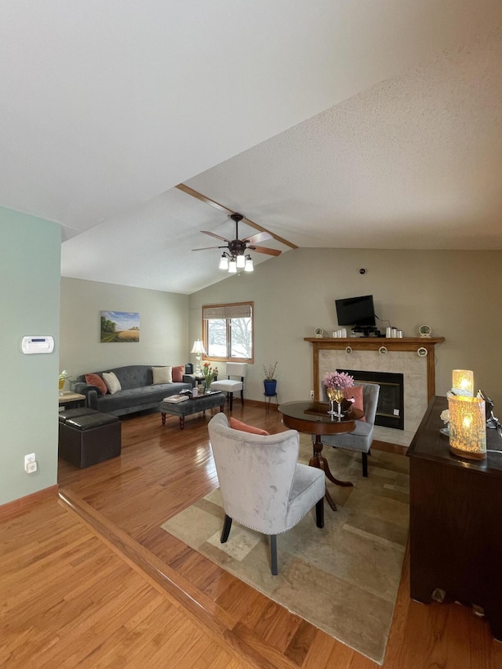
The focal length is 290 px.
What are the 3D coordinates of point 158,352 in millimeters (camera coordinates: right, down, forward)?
(-2182, 412, 6836)

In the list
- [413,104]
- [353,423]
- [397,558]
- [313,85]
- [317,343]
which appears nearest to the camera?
[313,85]

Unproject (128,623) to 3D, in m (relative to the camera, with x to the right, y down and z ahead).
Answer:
(-0.62, 1.46, 1.50)

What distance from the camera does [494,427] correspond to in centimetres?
205

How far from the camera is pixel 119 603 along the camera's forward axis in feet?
5.27

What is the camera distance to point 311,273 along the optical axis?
18.3ft

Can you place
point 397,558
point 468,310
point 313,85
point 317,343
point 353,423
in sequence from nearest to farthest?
1. point 313,85
2. point 397,558
3. point 353,423
4. point 468,310
5. point 317,343

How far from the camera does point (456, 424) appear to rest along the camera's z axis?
1644 millimetres

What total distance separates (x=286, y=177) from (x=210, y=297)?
4.59 m

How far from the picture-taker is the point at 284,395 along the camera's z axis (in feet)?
19.4

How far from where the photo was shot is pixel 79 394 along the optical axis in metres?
4.86

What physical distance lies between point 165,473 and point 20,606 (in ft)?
5.17

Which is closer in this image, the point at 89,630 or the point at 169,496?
the point at 89,630

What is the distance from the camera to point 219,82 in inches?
51.6

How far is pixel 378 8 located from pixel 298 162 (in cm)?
148

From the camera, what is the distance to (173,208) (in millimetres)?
3712

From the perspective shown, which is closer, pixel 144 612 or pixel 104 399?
pixel 144 612

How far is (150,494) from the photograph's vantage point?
107 inches

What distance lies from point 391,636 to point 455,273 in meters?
4.36

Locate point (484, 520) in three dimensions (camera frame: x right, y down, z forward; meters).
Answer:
(1.15, 0.92, 1.47)

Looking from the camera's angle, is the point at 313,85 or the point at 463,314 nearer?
the point at 313,85

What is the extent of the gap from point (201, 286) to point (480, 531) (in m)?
6.53

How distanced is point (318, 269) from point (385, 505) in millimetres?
4019
